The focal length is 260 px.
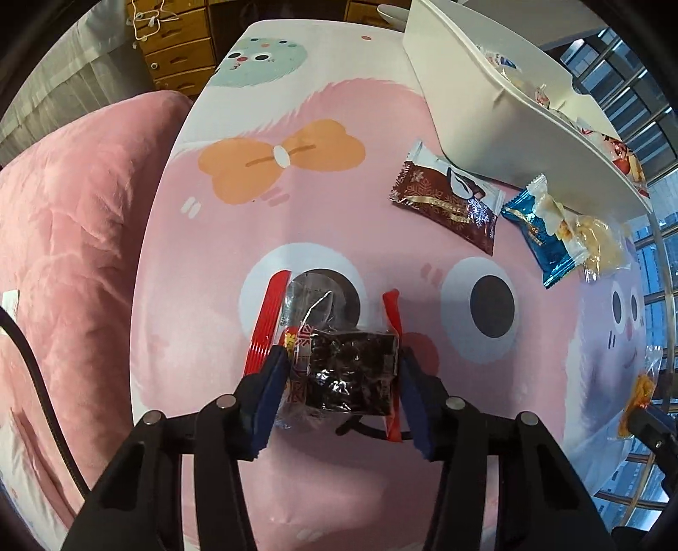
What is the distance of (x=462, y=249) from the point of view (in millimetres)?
155

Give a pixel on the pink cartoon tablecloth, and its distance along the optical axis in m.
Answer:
(296, 190), 0.149 m

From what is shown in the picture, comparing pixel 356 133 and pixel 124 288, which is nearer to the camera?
pixel 356 133

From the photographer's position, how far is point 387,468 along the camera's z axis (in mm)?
123

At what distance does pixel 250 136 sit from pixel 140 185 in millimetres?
312

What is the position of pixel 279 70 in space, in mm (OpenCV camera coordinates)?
(-52, -198, 174)

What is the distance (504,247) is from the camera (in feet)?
0.527

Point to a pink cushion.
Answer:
(73, 254)

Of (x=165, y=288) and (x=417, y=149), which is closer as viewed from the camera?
(x=165, y=288)

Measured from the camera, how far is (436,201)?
0.471ft

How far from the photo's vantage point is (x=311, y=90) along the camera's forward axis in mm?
171

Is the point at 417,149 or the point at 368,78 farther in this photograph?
the point at 368,78

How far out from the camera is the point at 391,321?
135 millimetres

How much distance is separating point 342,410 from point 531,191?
0.650 ft

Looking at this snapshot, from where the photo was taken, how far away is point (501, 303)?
0.495 feet

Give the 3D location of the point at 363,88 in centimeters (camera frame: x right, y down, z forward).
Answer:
(2.3, -17.3, 17.8)

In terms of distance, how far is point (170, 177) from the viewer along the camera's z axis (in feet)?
0.466

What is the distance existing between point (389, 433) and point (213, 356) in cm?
10.1

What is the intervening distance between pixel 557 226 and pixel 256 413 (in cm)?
21.8
